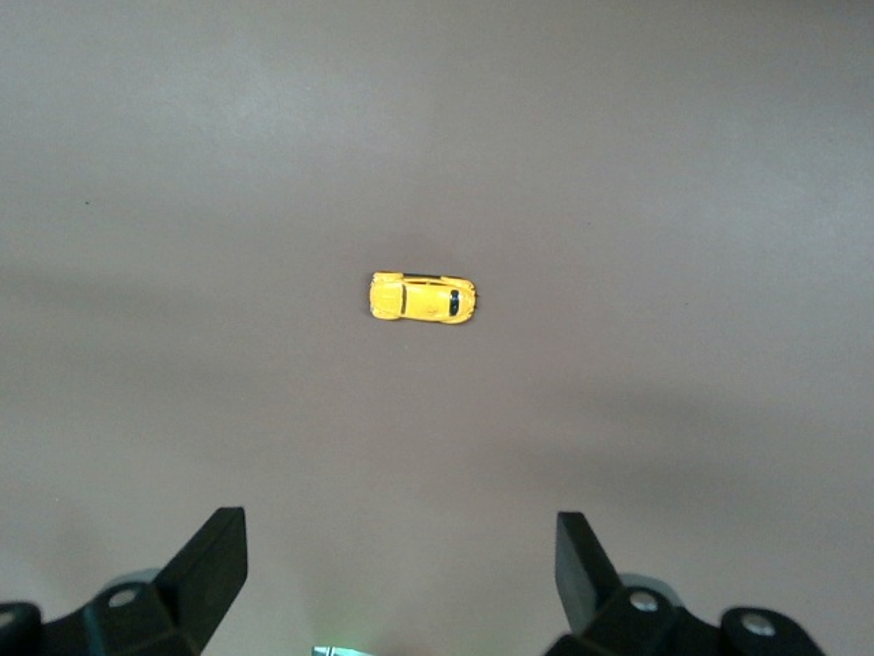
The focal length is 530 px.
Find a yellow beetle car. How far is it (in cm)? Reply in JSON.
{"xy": [444, 299], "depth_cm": 51.4}
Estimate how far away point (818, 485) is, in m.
0.555
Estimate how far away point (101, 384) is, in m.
0.593
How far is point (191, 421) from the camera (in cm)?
59.3
